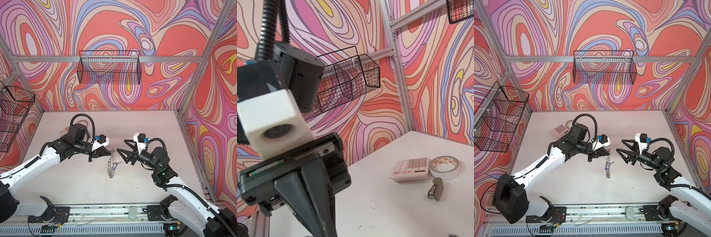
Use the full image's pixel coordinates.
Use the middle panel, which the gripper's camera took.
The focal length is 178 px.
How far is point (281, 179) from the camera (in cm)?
15.7
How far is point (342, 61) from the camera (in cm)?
69.2
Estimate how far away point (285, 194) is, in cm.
15.2
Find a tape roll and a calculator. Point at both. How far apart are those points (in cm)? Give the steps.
Tape roll: at (444, 166), depth ~ 55.3 cm
Calculator: at (410, 169), depth ~ 58.9 cm
Gap in the image plane ~ 10.2 cm
Depth gap = 58.9 - 55.3 = 3.6 cm
Straight-line distance = sqrt(gap in the image plane**2 + depth gap**2) = sqrt(10.2**2 + 3.6**2) = 10.8 cm
